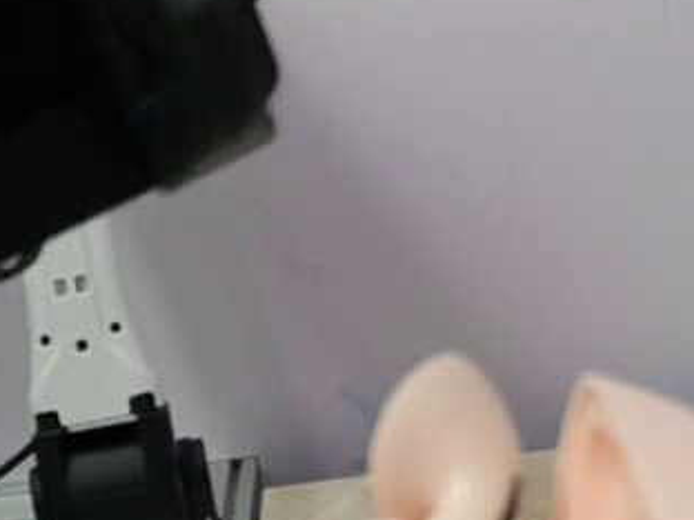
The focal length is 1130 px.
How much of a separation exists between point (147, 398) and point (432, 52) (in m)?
0.328

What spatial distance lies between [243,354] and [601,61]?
1.055 ft

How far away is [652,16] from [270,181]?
28.1cm

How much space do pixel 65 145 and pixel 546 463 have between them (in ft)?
2.076

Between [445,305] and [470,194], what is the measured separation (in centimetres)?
8.2

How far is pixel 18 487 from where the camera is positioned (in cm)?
80.8

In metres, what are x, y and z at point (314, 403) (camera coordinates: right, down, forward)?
(-0.023, 0.103, 0.814)

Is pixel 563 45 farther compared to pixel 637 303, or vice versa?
pixel 637 303

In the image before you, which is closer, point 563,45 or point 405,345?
point 563,45

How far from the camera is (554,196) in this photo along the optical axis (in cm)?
77.3

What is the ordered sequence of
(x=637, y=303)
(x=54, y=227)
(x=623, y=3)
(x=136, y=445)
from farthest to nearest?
(x=637, y=303), (x=623, y=3), (x=136, y=445), (x=54, y=227)

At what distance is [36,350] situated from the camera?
0.525 m

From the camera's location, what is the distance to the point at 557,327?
80.2 centimetres

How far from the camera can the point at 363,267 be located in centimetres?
78.7

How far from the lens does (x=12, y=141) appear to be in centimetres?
17.3

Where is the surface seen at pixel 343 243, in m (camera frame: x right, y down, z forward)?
(-0.002, -0.011, 0.782)

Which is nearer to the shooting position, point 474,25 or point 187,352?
point 474,25

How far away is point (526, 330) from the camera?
802 mm

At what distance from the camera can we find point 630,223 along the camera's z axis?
0.780m

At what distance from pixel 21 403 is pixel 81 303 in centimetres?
31.3

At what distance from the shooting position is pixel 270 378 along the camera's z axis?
2.651ft

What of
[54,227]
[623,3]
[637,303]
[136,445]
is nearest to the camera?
[54,227]

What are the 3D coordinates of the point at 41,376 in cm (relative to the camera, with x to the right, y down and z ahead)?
(-14.4, 5.5, 52.4)
